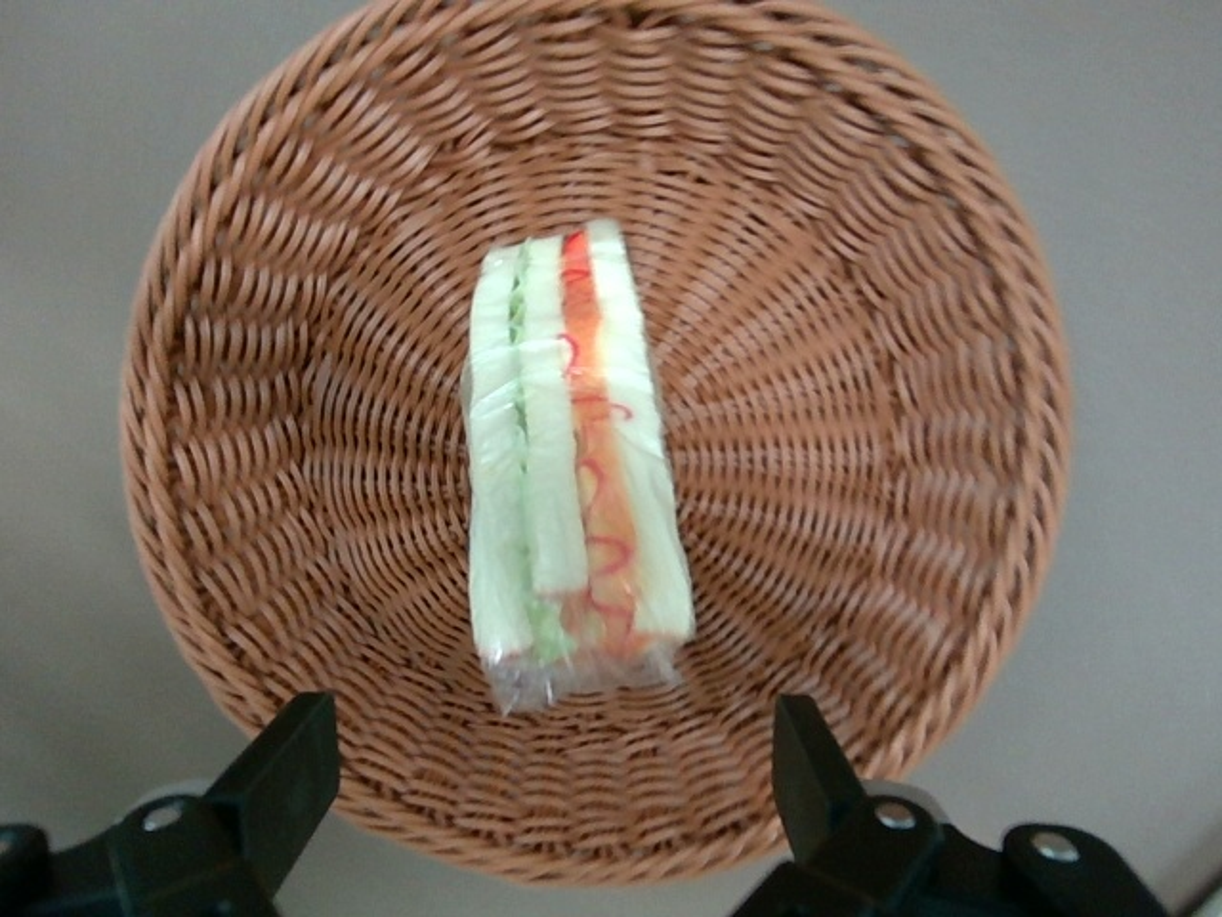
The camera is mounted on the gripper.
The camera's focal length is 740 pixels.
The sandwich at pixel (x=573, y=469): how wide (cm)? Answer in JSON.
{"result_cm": 4.6}
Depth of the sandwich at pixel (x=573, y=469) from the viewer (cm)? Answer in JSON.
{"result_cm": 16.7}
